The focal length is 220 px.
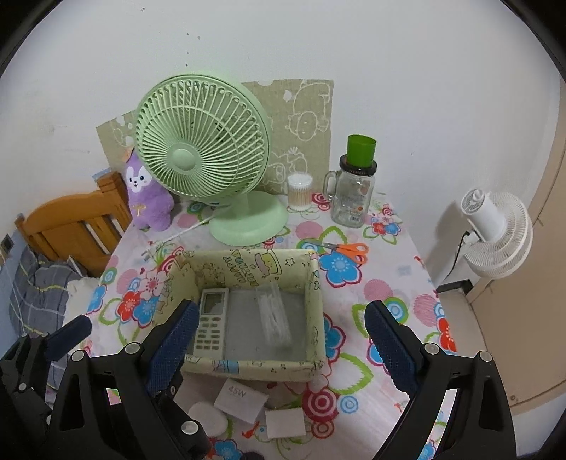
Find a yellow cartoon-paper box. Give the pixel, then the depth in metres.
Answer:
[248,366], 0.181 metres

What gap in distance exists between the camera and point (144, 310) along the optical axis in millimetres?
327

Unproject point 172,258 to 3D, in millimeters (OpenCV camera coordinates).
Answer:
(-225, 33, 413)

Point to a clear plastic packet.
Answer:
(274,318)

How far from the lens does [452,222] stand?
0.63m

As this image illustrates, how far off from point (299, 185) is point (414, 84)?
376mm

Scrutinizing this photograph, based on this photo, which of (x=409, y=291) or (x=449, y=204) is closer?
(x=409, y=291)

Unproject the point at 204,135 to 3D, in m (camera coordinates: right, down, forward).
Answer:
(-0.090, -0.125, 0.223)

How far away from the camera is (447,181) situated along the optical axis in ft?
1.68

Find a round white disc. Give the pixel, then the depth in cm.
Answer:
(207,418), 19.7 cm

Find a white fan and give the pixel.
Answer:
[495, 234]

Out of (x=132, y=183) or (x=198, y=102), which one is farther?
(x=132, y=183)

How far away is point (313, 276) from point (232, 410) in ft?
0.65

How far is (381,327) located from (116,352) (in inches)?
16.05

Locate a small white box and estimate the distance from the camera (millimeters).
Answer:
(285, 423), 190 millimeters

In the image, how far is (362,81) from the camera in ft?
1.13

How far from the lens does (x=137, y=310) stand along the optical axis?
0.33 meters

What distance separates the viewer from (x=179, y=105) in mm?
195

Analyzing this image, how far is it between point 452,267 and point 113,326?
3.021ft

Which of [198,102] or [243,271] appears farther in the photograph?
[243,271]

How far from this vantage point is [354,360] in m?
0.26

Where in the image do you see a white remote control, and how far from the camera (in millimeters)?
[211,324], 283 millimeters

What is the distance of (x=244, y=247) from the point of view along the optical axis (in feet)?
1.39
